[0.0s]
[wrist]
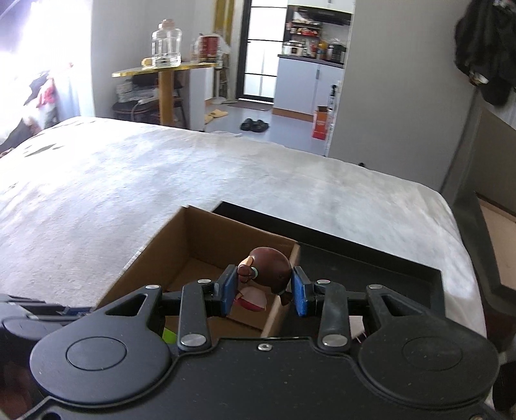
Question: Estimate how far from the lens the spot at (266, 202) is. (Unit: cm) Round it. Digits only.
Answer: 48

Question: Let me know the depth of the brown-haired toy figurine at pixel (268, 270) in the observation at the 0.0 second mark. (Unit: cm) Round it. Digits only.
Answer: 12

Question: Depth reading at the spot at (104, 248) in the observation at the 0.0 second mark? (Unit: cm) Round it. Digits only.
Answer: 32

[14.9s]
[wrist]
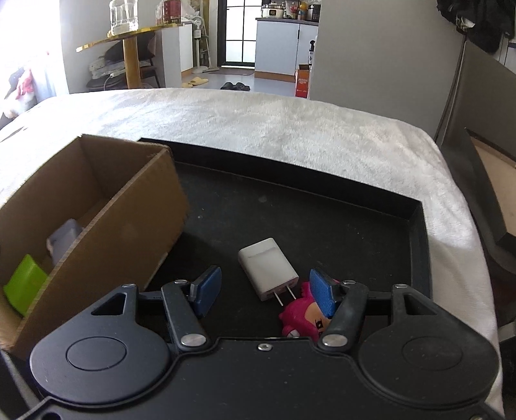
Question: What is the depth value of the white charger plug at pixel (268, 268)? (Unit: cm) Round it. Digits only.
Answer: 19

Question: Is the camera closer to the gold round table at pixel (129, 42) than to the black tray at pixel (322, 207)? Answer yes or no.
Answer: no

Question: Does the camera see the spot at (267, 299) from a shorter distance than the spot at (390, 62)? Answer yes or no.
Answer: yes

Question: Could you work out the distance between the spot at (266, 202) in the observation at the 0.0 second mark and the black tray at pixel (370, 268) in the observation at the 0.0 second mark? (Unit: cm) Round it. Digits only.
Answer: 24

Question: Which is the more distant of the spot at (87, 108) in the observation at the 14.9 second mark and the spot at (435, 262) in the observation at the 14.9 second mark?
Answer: spot at (87, 108) in the observation at the 14.9 second mark

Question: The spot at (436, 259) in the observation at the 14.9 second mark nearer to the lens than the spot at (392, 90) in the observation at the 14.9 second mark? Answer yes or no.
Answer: yes

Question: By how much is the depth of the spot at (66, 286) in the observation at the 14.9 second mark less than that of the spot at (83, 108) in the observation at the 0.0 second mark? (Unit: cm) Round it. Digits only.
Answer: 114

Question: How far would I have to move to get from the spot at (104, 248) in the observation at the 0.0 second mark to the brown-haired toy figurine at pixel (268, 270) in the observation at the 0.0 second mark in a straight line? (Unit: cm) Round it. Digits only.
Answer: 33

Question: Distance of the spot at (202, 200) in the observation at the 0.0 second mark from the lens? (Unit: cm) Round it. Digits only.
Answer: 45

